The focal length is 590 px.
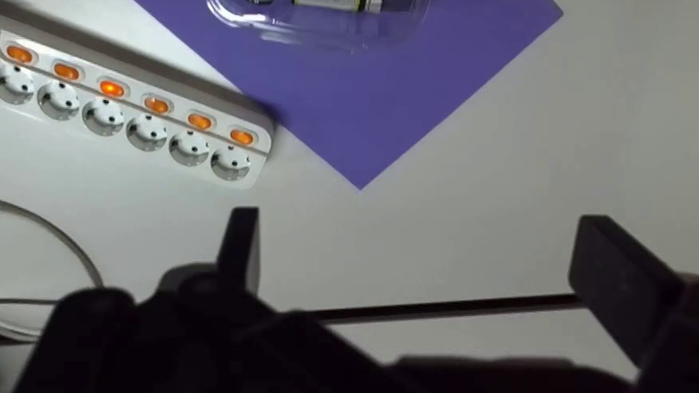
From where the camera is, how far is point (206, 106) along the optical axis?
538mm

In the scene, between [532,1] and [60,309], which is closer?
[60,309]

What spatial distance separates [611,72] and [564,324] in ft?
1.101

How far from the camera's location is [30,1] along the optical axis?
0.505m

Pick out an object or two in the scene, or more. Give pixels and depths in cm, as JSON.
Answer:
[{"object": "strip", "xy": [128, 100], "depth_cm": 52.9}, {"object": "worktop", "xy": [657, 84], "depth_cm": 59.5}]

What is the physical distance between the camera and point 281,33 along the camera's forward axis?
21.14 inches

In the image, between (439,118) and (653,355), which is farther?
(439,118)

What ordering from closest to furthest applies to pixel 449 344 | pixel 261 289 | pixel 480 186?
pixel 480 186 < pixel 261 289 < pixel 449 344

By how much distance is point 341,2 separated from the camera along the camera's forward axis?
19.62 inches

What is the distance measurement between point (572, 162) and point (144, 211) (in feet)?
1.525

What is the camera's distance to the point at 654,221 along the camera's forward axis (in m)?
0.688

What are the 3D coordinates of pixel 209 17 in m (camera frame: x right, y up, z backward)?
(-0.129, 0.166, -0.524)

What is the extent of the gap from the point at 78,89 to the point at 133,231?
193mm

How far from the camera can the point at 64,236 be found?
64.1cm

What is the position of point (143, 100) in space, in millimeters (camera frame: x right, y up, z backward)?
(-192, 90, -530)

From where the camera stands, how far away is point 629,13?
554mm

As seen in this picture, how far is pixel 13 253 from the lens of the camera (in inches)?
25.69

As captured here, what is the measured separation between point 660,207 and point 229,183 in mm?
475
